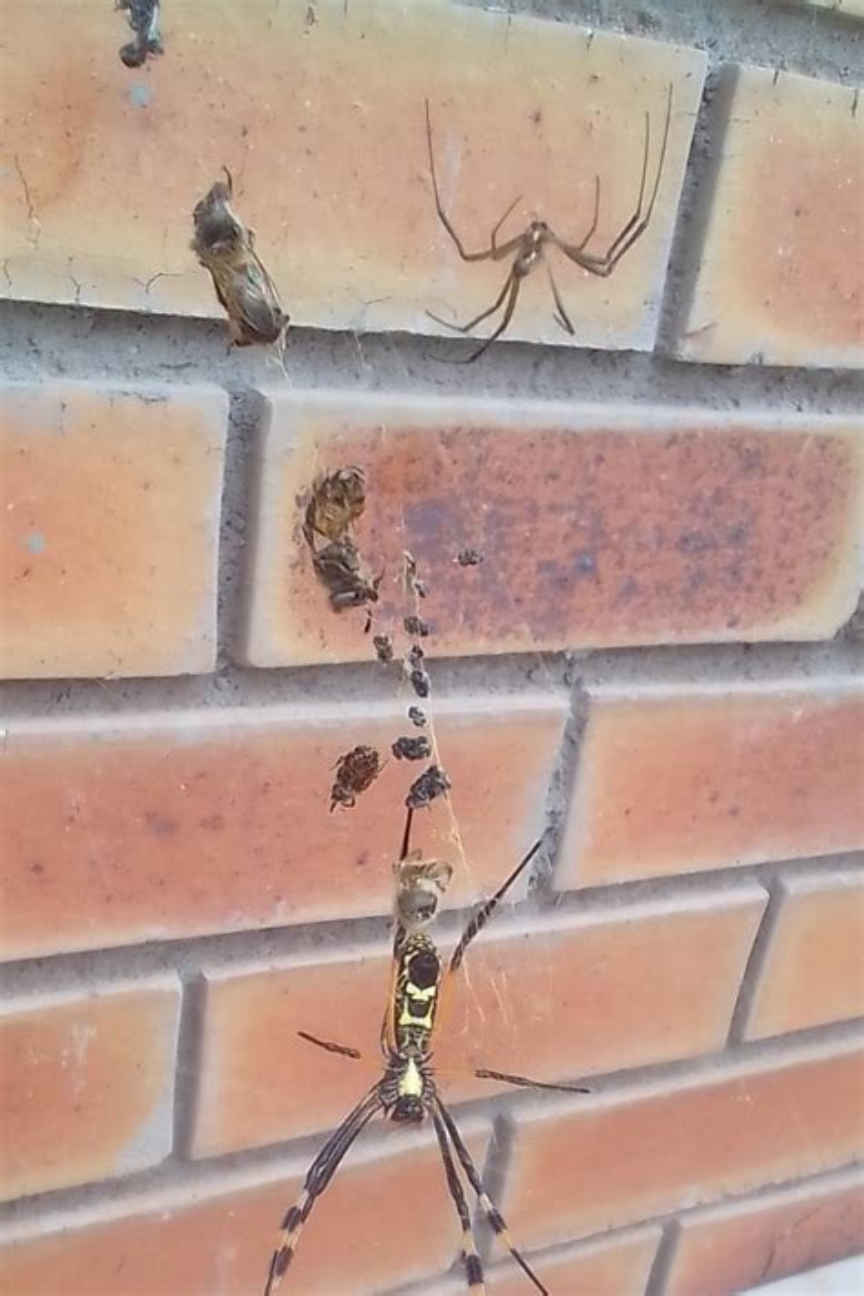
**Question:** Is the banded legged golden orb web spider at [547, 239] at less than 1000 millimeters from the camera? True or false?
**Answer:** true

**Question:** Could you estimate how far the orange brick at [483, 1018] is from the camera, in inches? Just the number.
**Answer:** 29.8

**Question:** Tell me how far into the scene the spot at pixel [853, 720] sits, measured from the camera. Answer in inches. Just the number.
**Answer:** 30.6

